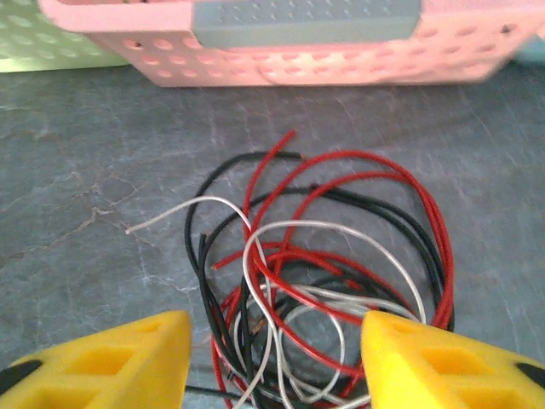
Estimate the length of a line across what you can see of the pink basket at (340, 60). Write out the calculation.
Physical size ≈ 19.3 cm
Edge pixels: (96, 43), (527, 43)
Size in the image = 527 − 96 = 431 px
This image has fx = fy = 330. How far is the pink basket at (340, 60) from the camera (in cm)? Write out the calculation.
Distance from the camera = focal length × physical size ÷ size in the image = 330 × 19.3 ÷ 431 = 14.8 cm
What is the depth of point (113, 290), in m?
0.199
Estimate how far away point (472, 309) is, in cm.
17.5
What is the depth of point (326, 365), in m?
0.181
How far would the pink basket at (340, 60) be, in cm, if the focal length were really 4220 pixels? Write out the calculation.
Distance from the camera = focal length × physical size ÷ size in the image = 4220 × 19.3 ÷ 431 = 189.0 cm
